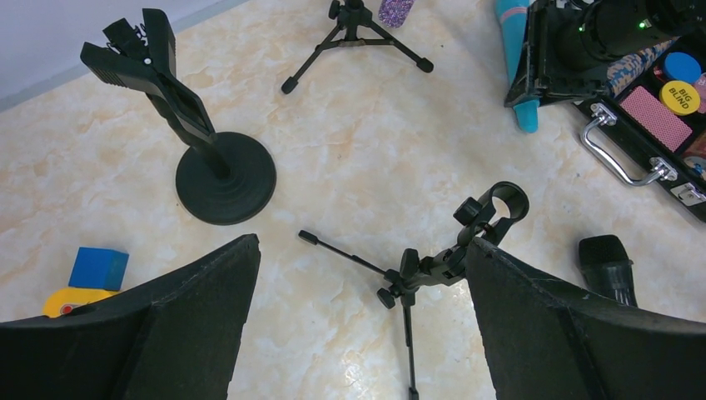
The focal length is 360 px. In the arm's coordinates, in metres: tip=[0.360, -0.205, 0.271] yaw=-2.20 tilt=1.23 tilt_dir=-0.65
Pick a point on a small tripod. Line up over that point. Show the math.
Small tripod: pixel (440, 270)
Spot straight below the gripper: (343, 300)
Gap right in the image ~ 0.056 m
Gap up in the image ~ 0.004 m
Image right, in the arm's axes = (cos(yaw), sin(yaw)) = (cos(-2.20), sin(-2.20)) = (-0.589, -0.808)
Image up, in the arm's axes = (-sin(yaw), cos(yaw)) = (0.808, -0.589)
Move = gap right * image right + gap up * image up = 0.056 * (-0.589, -0.808) + 0.004 * (0.808, -0.589) = (-0.030, -0.048) m
Target = tip + move = (0.360, -0.205) + (-0.030, -0.048) = (0.330, -0.253) m
Length of the move = sqrt((-0.030)**2 + (-0.048)**2) = 0.057 m
Lined up to begin with (within 0.02 m)? 0.057 >= 0.02, so no
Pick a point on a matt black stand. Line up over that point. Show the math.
Matt black stand: pixel (226, 175)
Spot straight below the gripper: (343, 300)
Gap right in the image ~ -0.129 m
Gap up in the image ~ 0.128 m
Image right, in the arm's axes = (cos(yaw), sin(yaw)) = (cos(-2.20), sin(-2.20)) = (-0.589, -0.808)
Image up, in the arm's axes = (-sin(yaw), cos(yaw)) = (0.808, -0.589)
Move = gap right * image right + gap up * image up = -0.129 * (-0.589, -0.808) + 0.128 * (0.808, -0.589) = (0.179, 0.029) m
Target = tip + move = (0.360, -0.205) + (0.179, 0.029) = (0.539, -0.176) m
Length of the move = sqrt(0.179**2 + 0.029**2) = 0.181 m
Lined up to begin with (within 0.02 m)? 0.181 >= 0.02, so no
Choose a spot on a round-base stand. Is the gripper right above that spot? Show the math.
Round-base stand: pixel (224, 202)
Spot straight below the gripper: (343, 300)
Gap right in the image ~ -0.131 m
Gap up in the image ~ 0.100 m
Image right, in the arm's axes = (cos(yaw), sin(yaw)) = (cos(-2.20), sin(-2.20)) = (-0.589, -0.808)
Image up, in the arm's axes = (-sin(yaw), cos(yaw)) = (0.808, -0.589)
Move = gap right * image right + gap up * image up = -0.131 * (-0.589, -0.808) + 0.100 * (0.808, -0.589) = (0.158, 0.047) m
Target = tip + move = (0.360, -0.205) + (0.158, 0.047) = (0.518, -0.158) m
Length of the move = sqrt(0.158**2 + 0.047**2) = 0.165 m
Lined up (within 0.02 m)? 0.165 >= 0.02, so no
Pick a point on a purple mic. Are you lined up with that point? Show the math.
Purple mic: pixel (395, 21)
Spot straight below the gripper: (343, 300)
Gap right in the image ~ 0.061 m
Gap up in the image ~ 0.343 m
Image right, in the arm's axes = (cos(yaw), sin(yaw)) = (cos(-2.20), sin(-2.20)) = (-0.589, -0.808)
Image up, in the arm's axes = (-sin(yaw), cos(yaw)) = (0.808, -0.589)
Move = gap right * image right + gap up * image up = 0.061 * (-0.589, -0.808) + 0.343 * (0.808, -0.589) = (0.241, -0.251) m
Target = tip + move = (0.360, -0.205) + (0.241, -0.251) = (0.601, -0.456) m
Length of the move = sqrt(0.241**2 + (-0.251)**2) = 0.348 m
Lined up (within 0.02 m)? 0.348 >= 0.02, so no
